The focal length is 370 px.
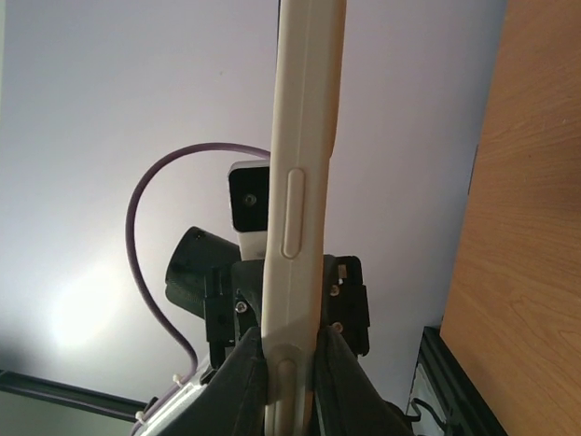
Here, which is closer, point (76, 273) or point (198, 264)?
point (198, 264)

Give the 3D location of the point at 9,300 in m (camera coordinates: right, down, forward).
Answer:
(-0.613, 0.179, 0.783)

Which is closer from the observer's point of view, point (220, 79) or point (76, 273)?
point (220, 79)

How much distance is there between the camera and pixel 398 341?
27.16 inches

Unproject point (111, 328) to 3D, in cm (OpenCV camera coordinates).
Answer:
(-37.7, 23.2, 76.1)

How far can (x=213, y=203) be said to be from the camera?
2.285ft

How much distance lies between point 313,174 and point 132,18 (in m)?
0.786

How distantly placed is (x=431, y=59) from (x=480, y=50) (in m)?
0.081

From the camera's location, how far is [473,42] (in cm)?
61.4

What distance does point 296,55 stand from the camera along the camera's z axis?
0.070 meters

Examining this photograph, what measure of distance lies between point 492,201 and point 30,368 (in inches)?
38.00

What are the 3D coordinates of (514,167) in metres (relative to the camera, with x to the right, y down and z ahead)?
(0.263, -0.059, 0.427)

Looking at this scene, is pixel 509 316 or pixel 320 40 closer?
pixel 320 40

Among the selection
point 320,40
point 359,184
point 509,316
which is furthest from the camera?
point 359,184

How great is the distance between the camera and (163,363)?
75.4cm

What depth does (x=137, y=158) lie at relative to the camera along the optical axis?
0.718 meters

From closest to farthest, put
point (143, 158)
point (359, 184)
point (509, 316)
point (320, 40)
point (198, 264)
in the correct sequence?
1. point (320, 40)
2. point (198, 264)
3. point (509, 316)
4. point (359, 184)
5. point (143, 158)

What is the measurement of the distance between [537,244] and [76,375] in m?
0.885

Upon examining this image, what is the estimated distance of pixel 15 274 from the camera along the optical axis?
30.57 inches

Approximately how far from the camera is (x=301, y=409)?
7.6 cm

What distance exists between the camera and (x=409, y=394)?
69.5 centimetres

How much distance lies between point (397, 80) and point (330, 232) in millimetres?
295

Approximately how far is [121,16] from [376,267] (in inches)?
26.86
